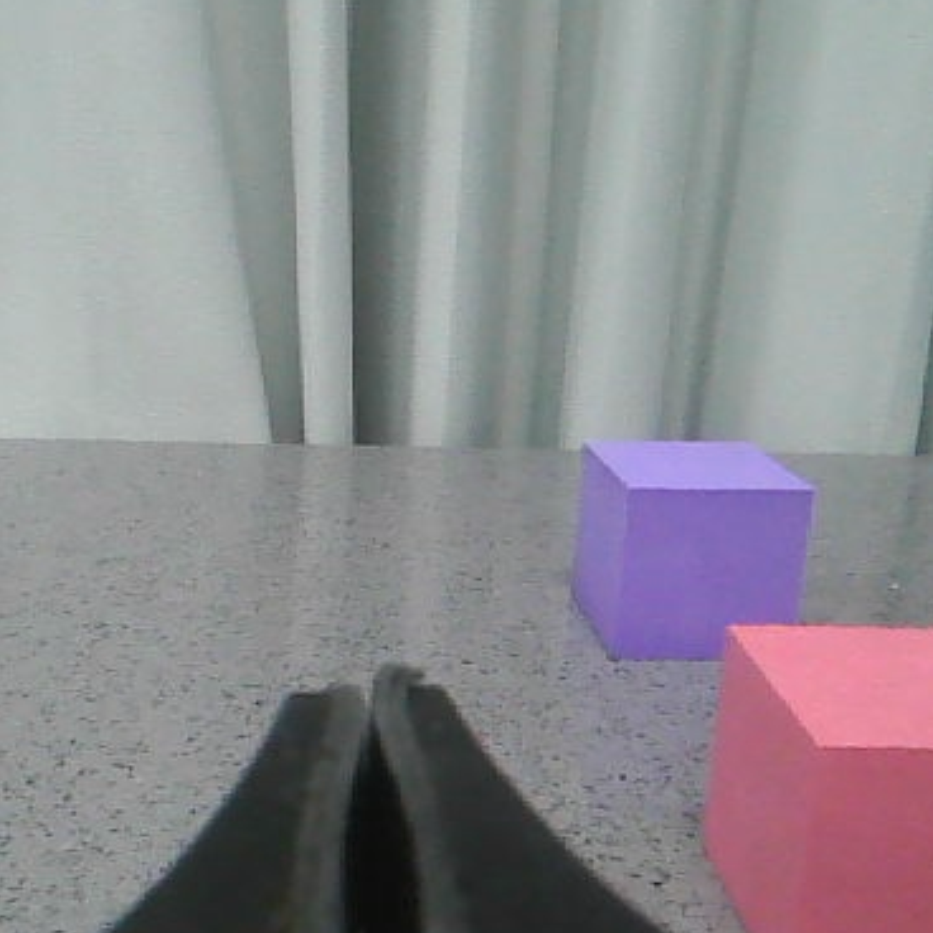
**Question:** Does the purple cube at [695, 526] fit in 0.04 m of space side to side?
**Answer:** no

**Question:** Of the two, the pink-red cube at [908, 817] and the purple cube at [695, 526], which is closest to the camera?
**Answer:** pink-red cube

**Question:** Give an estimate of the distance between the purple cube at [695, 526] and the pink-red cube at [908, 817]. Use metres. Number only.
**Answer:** 0.166

